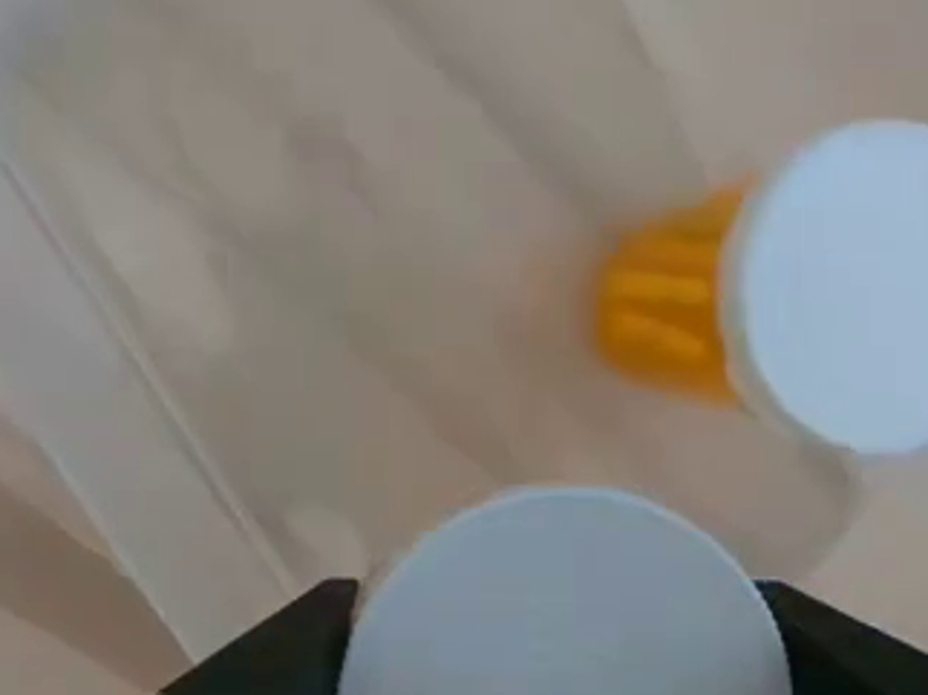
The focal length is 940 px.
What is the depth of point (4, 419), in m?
0.176
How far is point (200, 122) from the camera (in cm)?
17.4
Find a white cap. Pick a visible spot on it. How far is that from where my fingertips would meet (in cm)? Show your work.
Where the fingertips would meet: pixel (567, 618), depth ≈ 10.9 cm
White cap: pixel (874, 307), depth ≈ 12.8 cm
Forward = object depth − fingertip depth = 12.8 − 10.9 = 1.9 cm
Right of the fingertips ≈ 4.4 cm
Down from the fingertips ≈ -3.9 cm
Straight-line distance = √(forward² + right² + down²) = √(1.9² + 4.4² + (-3.9)²) = 6.2 cm
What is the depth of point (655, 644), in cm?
8.9
